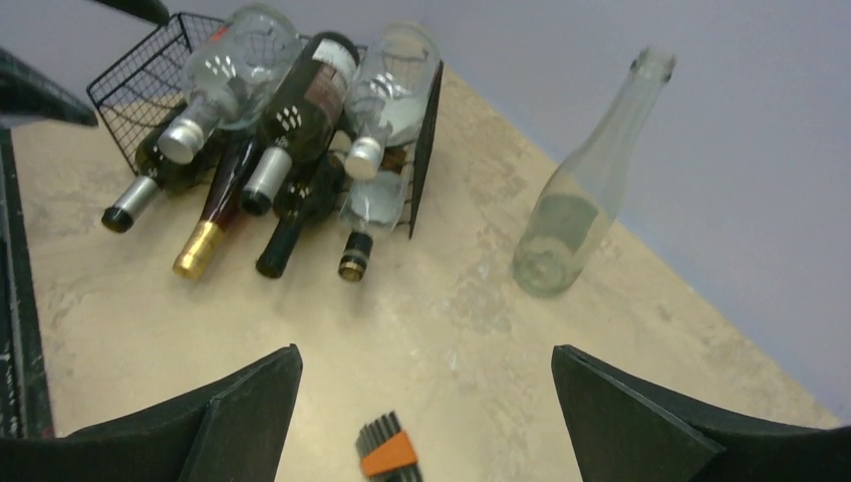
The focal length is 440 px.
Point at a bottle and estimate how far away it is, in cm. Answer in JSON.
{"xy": [574, 213], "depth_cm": 44.3}
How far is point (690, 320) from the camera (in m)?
0.555
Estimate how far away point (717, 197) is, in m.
0.533
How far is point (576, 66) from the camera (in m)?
0.638
